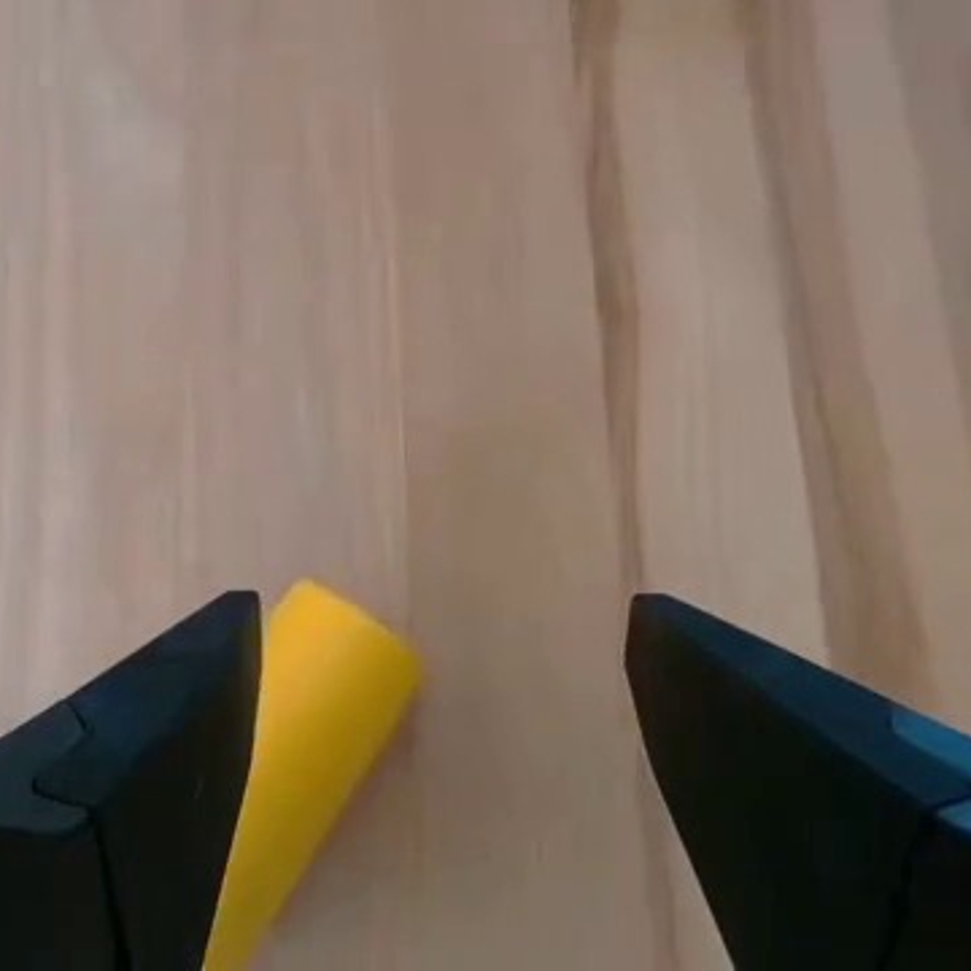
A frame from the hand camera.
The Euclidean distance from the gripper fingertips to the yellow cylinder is 3.8 cm.
